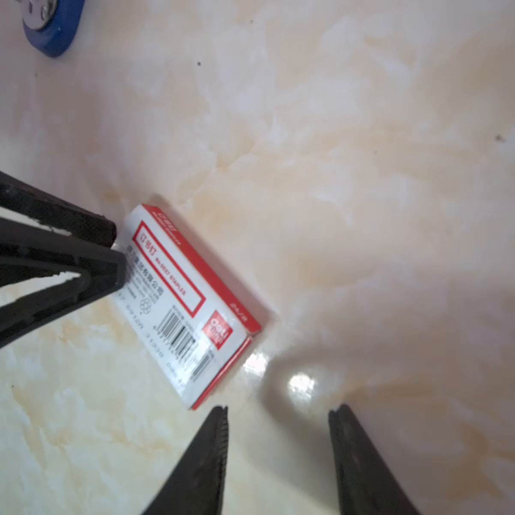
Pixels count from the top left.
Distance from the claw tips to the red label near (x=216, y=329) is estimated at 3.5 cm.
